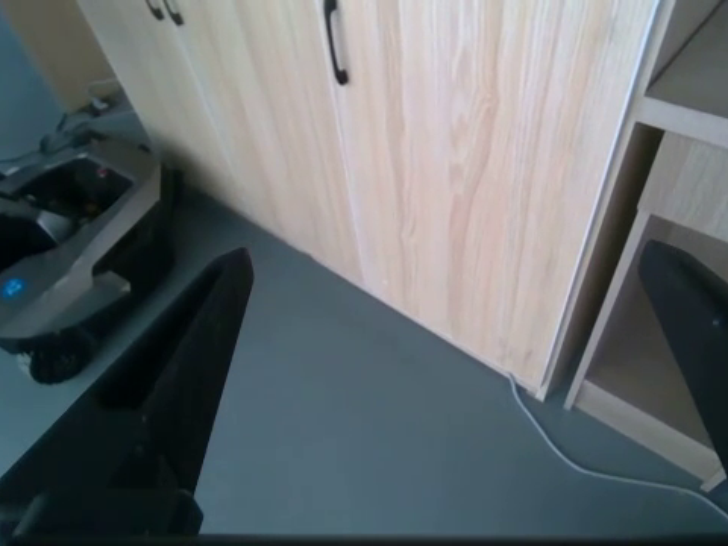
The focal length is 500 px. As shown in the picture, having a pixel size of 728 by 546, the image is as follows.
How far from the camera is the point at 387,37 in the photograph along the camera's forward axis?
59.0 centimetres

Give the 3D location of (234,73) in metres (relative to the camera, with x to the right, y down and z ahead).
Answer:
(-0.214, -0.332, 0.844)

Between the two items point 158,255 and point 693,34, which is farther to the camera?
point 158,255

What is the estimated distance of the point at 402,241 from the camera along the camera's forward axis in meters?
0.849

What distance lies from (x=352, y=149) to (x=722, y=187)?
49.0cm

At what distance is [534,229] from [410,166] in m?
0.198

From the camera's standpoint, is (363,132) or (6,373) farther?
(6,373)

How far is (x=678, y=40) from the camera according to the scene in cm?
46.5

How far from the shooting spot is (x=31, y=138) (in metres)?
1.547

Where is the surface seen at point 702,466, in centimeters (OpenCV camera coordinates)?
(57.8, 33.0, 79.6)

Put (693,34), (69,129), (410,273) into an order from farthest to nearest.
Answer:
1. (69,129)
2. (410,273)
3. (693,34)

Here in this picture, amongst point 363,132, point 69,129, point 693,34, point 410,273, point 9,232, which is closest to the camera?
point 693,34

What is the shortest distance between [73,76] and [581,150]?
1.521m

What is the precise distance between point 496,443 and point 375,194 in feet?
1.660

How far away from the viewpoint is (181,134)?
1.124 meters

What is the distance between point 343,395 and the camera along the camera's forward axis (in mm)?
989

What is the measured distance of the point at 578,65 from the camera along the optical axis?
1.557 ft

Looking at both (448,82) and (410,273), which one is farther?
(410,273)

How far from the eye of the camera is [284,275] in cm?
119.2

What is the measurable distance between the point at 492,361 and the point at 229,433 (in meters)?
0.526

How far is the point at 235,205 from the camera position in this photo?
3.907ft

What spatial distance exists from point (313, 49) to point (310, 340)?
0.600 metres

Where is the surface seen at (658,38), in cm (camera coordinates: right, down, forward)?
(26.3, -20.9, 42.6)
